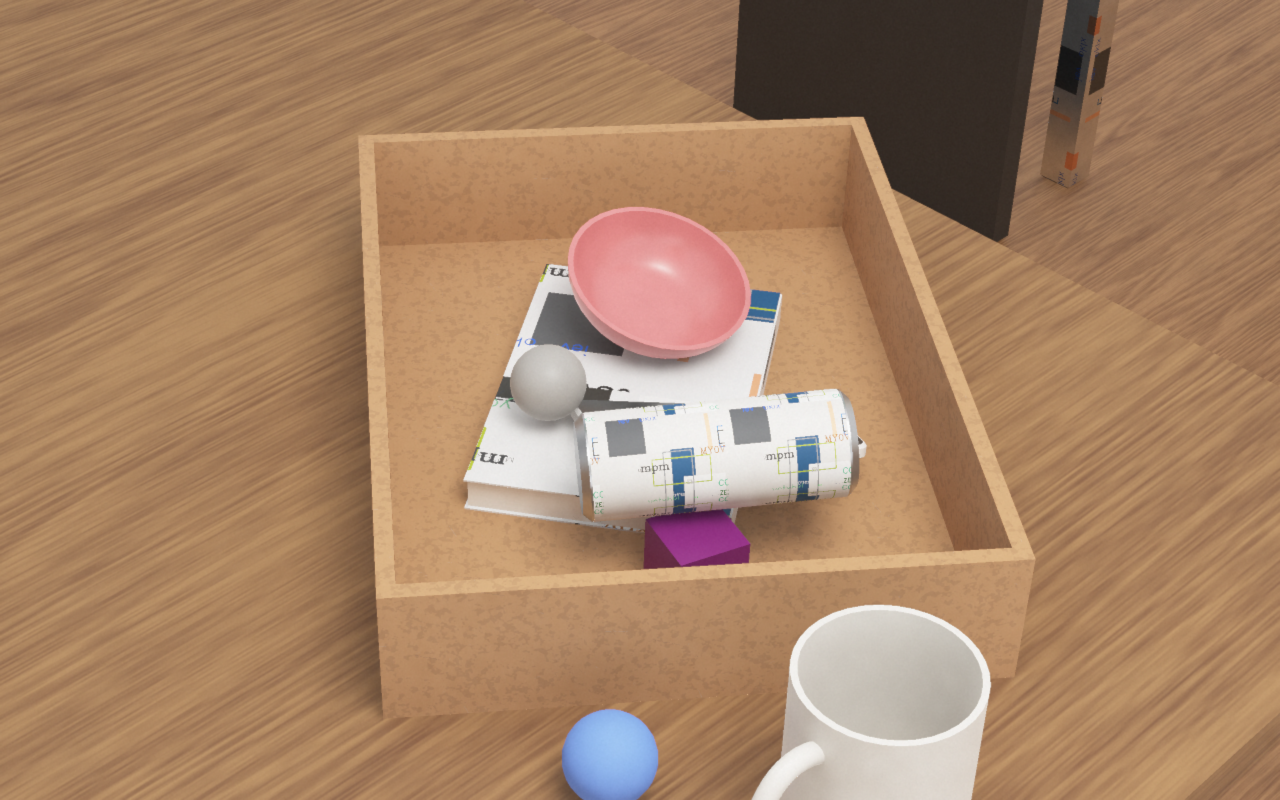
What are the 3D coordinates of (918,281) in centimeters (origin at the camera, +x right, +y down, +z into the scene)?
(14.9, -6.4, 120.4)

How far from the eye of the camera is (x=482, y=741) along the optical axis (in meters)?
1.03

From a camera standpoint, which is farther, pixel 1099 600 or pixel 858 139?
pixel 858 139

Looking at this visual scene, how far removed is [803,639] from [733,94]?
6.461ft

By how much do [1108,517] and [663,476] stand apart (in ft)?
0.84

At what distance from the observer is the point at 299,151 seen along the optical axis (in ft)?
4.71

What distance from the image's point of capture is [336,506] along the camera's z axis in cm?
115.8

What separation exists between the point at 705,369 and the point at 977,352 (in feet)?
0.55

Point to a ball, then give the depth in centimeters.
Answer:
(609, 756), 97.3 centimeters

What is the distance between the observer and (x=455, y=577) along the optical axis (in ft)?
3.65

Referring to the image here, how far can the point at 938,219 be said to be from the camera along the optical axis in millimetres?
1392

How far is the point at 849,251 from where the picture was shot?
1355 mm

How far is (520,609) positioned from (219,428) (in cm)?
27.5

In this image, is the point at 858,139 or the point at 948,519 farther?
the point at 858,139

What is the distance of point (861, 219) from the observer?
1320 mm

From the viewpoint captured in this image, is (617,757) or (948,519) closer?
(617,757)

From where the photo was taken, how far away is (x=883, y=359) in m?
1.27

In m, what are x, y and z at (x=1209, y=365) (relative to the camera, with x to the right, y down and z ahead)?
(0.324, -0.020, 1.278)
